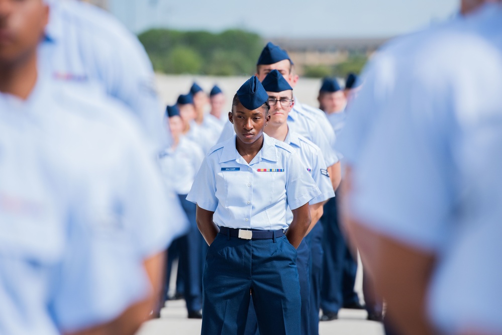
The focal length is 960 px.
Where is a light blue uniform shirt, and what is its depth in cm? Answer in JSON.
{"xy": [119, 148], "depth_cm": 251.8}
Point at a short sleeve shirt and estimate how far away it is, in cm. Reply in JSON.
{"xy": [253, 186], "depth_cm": 428.8}
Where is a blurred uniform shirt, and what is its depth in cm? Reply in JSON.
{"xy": [312, 167], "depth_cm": 482.8}
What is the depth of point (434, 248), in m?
2.446
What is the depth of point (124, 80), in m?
2.999
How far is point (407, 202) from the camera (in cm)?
243.0
